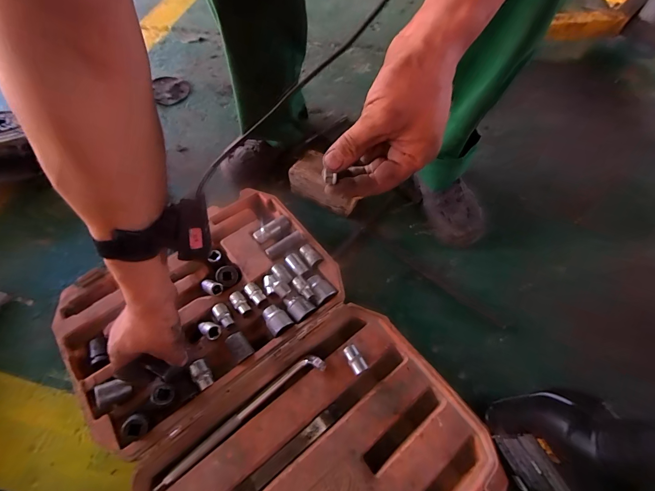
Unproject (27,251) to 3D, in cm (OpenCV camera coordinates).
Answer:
(-54.4, 1.1, 57.1)

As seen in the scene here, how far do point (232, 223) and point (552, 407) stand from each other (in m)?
0.505

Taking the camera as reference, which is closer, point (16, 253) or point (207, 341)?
point (207, 341)

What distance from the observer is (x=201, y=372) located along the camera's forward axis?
428mm

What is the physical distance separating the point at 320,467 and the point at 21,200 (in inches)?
28.33

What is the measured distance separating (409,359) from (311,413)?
0.510ft

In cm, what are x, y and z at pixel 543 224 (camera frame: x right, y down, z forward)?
(45.1, -4.3, 65.7)

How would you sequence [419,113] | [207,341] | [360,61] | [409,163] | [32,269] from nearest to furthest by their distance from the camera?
[419,113] → [409,163] → [207,341] → [32,269] → [360,61]

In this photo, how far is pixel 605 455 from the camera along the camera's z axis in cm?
25.8

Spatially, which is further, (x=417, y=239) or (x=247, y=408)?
(x=417, y=239)

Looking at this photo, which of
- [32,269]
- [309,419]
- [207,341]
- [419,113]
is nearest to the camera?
[419,113]

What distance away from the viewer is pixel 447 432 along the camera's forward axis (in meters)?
0.410

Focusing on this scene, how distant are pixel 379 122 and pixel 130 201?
214 millimetres

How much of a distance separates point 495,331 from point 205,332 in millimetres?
456

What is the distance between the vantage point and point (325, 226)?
616 mm

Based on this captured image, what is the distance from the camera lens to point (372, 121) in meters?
0.233

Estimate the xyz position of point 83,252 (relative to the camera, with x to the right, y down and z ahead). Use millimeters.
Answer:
(-444, 12, 573)

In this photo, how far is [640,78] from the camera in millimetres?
823

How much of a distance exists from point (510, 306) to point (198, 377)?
0.511 metres

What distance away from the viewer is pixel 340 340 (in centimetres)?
49.9

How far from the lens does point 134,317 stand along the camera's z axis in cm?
33.7

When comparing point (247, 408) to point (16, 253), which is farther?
point (16, 253)

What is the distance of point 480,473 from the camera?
38.4cm
